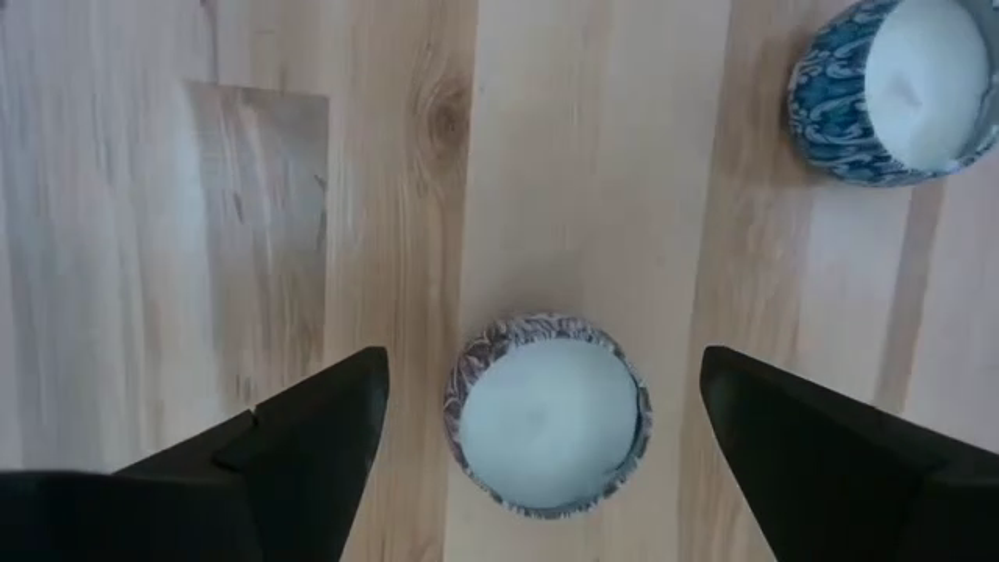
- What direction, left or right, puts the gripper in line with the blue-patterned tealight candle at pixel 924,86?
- Right.
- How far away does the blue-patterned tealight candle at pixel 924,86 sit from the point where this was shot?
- 6.2 inches.
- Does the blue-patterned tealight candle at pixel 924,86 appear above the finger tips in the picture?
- Yes.
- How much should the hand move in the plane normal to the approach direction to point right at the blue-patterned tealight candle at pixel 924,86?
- Right 4.8 inches; up 2.4 inches.
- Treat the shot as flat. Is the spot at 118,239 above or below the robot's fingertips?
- Above.
